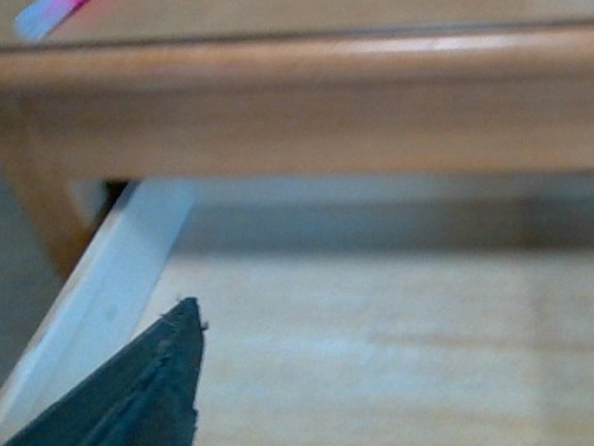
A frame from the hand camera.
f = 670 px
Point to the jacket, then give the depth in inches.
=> not found
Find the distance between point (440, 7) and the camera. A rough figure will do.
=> 13 in
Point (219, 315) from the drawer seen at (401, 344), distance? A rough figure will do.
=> 5 in
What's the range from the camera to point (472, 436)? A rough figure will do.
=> 15 in
